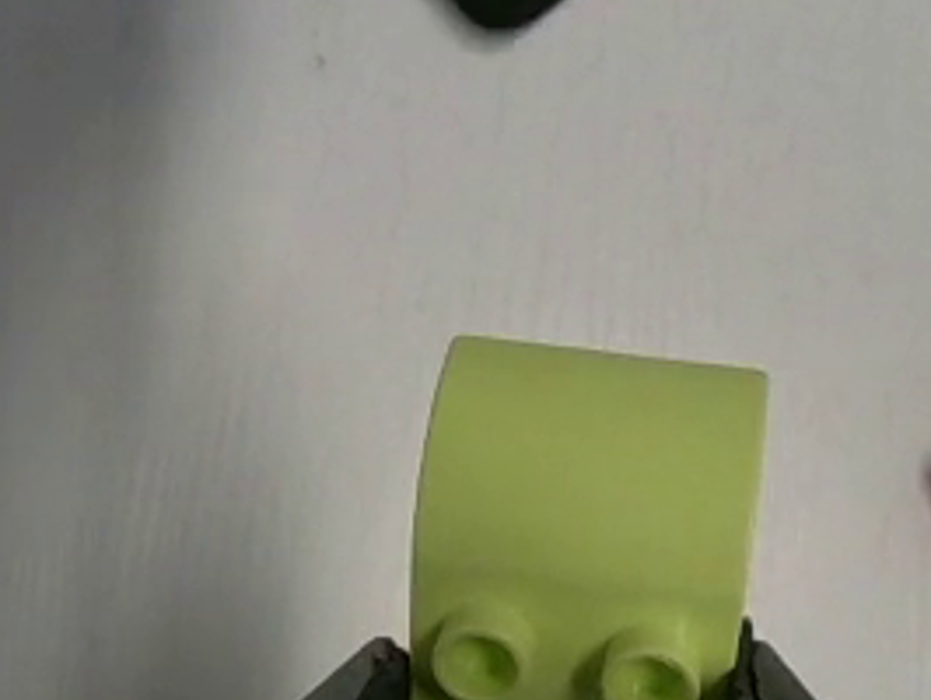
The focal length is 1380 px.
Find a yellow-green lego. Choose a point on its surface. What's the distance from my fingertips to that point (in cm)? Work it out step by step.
Where the fingertips would meet: at (569, 674), depth: about 14.9 cm
Yellow-green lego: at (593, 481), depth: about 12.6 cm
Ahead = object depth - fingertip depth = 12.6 - 14.9 = -2.3 cm
Right of the fingertips: about 0.3 cm
Down from the fingertips: about -2.0 cm
Total distance = sqrt(ahead^2 + right^2 + down^2) = sqrt((-2.3)^2 + 0.3^2 + (-2.0)^2) = 3.1 cm
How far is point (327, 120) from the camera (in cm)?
32.6
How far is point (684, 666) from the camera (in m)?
0.13
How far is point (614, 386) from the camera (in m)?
0.13
